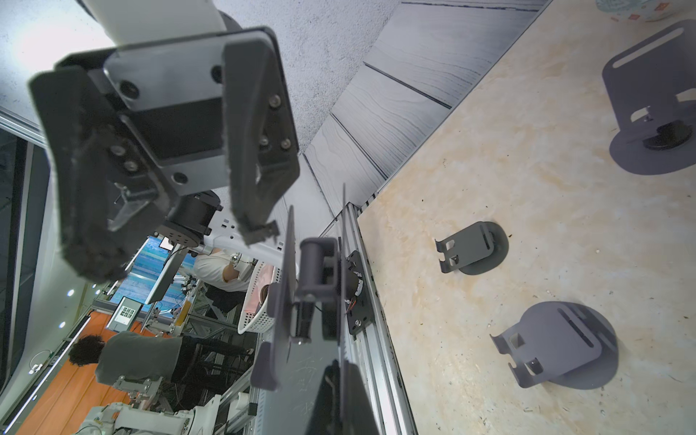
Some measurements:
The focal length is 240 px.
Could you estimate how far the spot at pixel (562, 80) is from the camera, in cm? 39.0
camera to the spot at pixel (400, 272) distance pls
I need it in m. 0.492
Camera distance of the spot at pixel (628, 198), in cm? 27.1
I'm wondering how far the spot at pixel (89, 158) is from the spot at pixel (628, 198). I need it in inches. 17.6
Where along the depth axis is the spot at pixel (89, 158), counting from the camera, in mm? 84
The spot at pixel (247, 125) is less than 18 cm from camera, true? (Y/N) Y.
